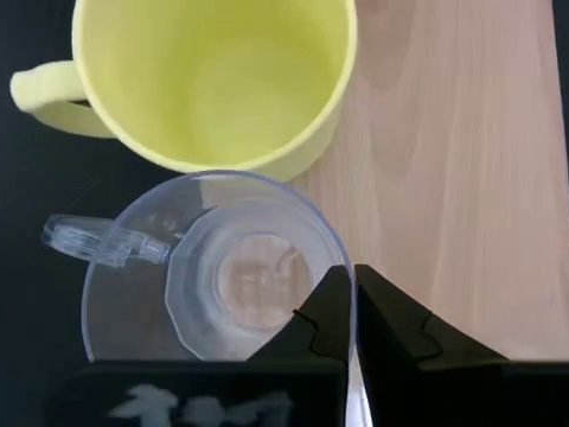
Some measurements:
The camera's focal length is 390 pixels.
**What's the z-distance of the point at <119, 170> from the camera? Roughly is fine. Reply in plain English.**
It's roughly 253 millimetres from the lens.

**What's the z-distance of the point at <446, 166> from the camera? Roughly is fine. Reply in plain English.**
It's roughly 199 millimetres from the lens.

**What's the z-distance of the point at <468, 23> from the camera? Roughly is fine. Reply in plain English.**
It's roughly 198 millimetres from the lens.

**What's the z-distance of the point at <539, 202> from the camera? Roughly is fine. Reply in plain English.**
It's roughly 197 millimetres from the lens.

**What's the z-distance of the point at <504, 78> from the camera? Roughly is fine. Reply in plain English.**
It's roughly 197 millimetres from the lens.

